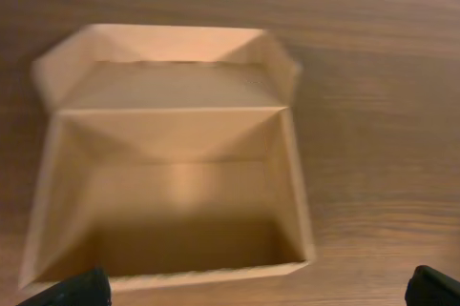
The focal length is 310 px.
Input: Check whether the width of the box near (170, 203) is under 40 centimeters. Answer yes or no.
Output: Yes.
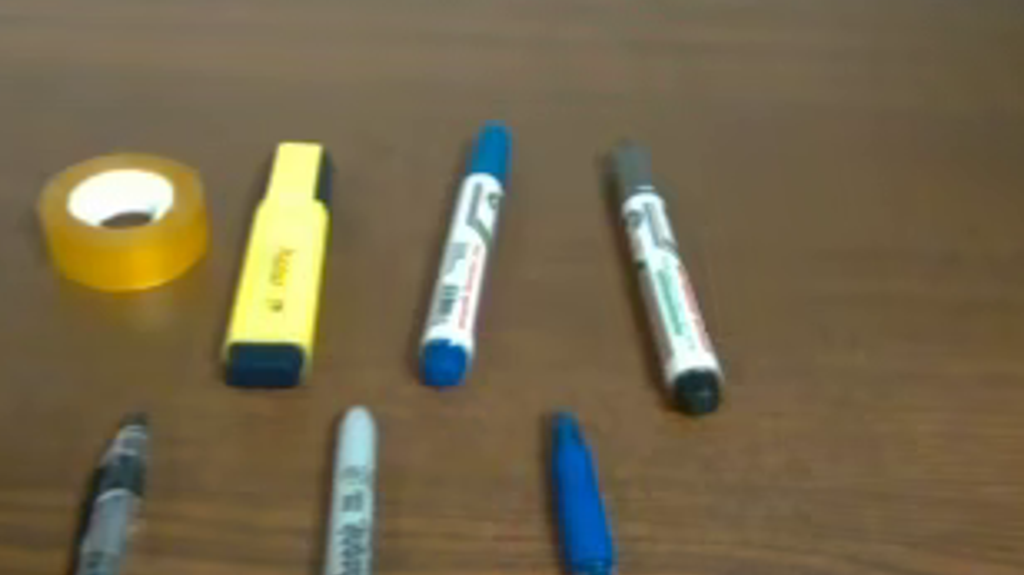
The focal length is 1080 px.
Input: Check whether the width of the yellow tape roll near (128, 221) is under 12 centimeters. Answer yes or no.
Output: Yes.
